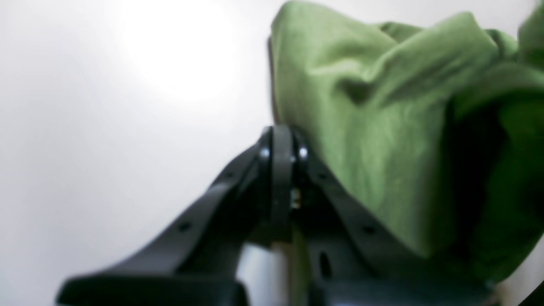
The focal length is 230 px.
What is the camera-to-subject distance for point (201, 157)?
110mm

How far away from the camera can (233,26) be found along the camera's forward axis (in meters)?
0.120

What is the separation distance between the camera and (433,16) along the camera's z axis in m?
0.171

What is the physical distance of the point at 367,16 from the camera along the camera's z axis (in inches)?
5.93

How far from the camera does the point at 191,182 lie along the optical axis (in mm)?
107

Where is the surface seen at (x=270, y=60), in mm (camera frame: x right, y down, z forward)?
(-3, -52, 127)

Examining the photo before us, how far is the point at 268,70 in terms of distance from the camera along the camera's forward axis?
125mm

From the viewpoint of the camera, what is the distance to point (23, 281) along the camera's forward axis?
85 millimetres

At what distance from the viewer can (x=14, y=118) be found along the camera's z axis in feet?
0.284

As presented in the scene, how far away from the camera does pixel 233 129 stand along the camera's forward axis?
117mm

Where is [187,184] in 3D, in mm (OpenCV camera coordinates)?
(-41, 13, 106)
